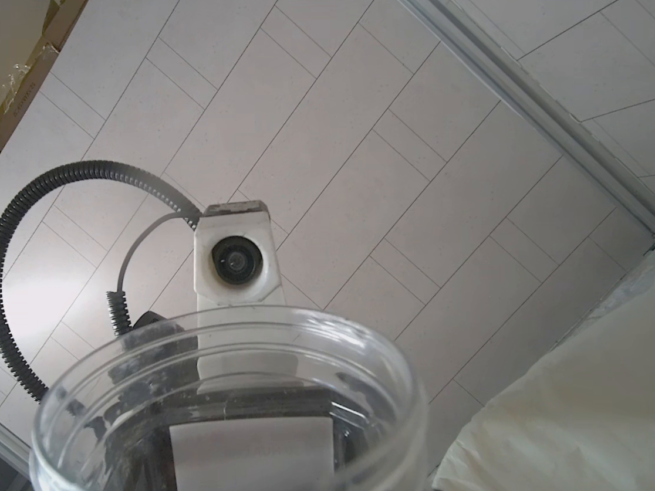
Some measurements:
Question: How far is the surface at x=145, y=237 from me, looking through this camera?
(A) 67 cm
(B) 44 cm
(C) 101 cm
(D) 29 cm
Answer: (A)

Question: Find the depth of the surface at x=333, y=6.
(A) 66 cm
(B) 111 cm
Answer: (A)

Question: How far is the surface at x=340, y=21 from the surface at x=533, y=156?
(A) 21 cm
(B) 36 cm
(C) 62 cm
(D) 107 cm
Answer: (B)

Question: I want to know how far the surface at x=533, y=156 is from the camera.
(A) 138 cm
(B) 263 cm
(C) 73 cm
Answer: (C)

Question: Range to the surface at x=10, y=271?
(A) 114 cm
(B) 63 cm
Answer: (B)

Question: From the camera's point of view, is the surface at x=340, y=21 more than 30 cm away?
(A) No
(B) Yes
Answer: (B)

Question: What distance separates the surface at x=559, y=172 from the camera?
(A) 122 cm
(B) 202 cm
(C) 44 cm
(D) 73 cm
Answer: (D)

